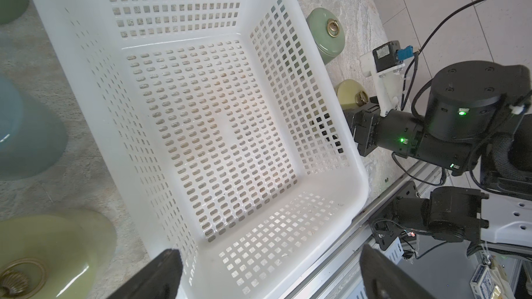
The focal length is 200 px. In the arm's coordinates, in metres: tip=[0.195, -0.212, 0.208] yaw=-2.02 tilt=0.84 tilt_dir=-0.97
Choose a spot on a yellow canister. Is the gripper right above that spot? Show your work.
Yellow canister: at (348, 93)
Spot straight below the gripper: (202, 214)
Error right in the image ≈ 0.219 m
Error up in the image ≈ 0.184 m
Image right, in the arm's axes = (cos(yaw), sin(yaw)) = (cos(-2.02), sin(-2.02)) = (-0.434, -0.901)
Image up, in the arm's axes = (-sin(yaw), cos(yaw)) = (0.901, -0.434)
Move = error right * image right + error up * image up = 0.219 * (-0.434, -0.901) + 0.184 * (0.901, -0.434) = (0.071, -0.277) m
New position = tip + move = (0.195, -0.212) + (0.071, -0.277) = (0.266, -0.489) m
Distance to move = sqrt(0.071^2 + (-0.277)^2) = 0.286 m
Lined up (within 0.02 m)? 0.286 >= 0.02, so no
